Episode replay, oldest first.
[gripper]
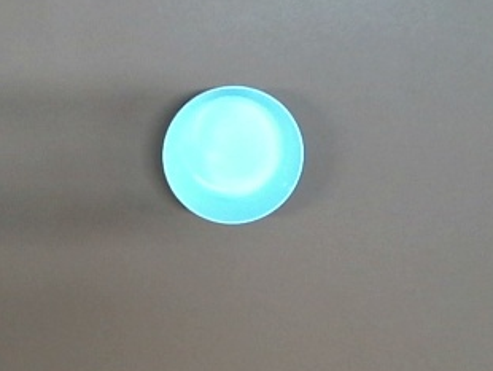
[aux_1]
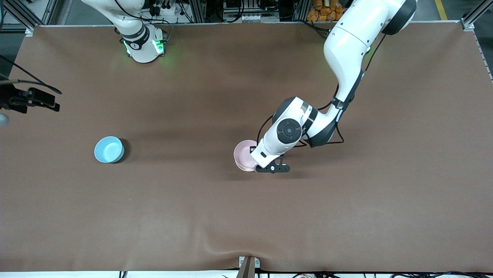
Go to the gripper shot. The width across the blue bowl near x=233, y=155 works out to 5.0 inches.
